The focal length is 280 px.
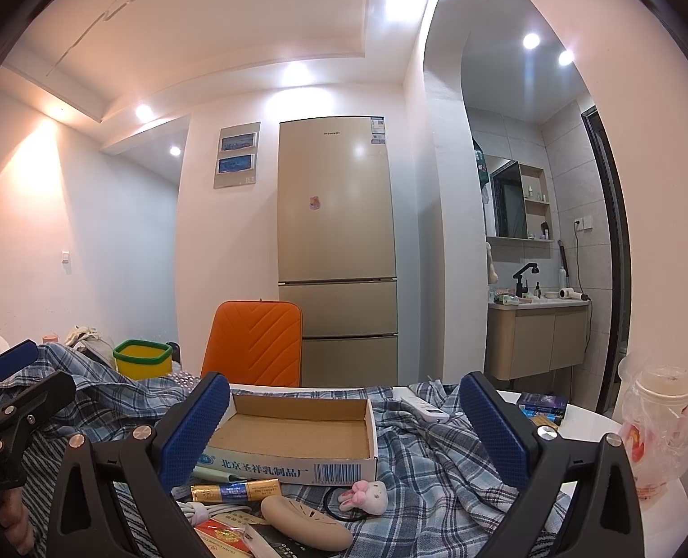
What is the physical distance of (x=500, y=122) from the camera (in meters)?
1.716

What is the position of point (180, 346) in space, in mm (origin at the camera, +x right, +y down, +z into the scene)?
(-1194, 479, 1725)

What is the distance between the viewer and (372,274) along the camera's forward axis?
3.930ft

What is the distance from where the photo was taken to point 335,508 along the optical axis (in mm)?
208

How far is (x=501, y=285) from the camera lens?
66.02 inches

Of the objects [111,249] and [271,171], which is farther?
[111,249]

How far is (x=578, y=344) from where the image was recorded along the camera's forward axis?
4.061 feet

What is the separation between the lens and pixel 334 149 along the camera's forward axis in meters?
1.208

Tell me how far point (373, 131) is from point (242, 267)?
114.8 cm

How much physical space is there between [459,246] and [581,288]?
45.95 inches

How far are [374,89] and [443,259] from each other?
143.5 centimetres

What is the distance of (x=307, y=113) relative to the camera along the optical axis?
5.679 ft

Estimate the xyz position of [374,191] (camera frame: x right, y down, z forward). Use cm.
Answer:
(13.7, -39.8, 120.6)

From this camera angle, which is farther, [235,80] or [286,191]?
[235,80]

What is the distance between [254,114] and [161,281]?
245.4 cm

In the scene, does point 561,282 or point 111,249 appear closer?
point 561,282

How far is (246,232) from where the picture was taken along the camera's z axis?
67.87 inches
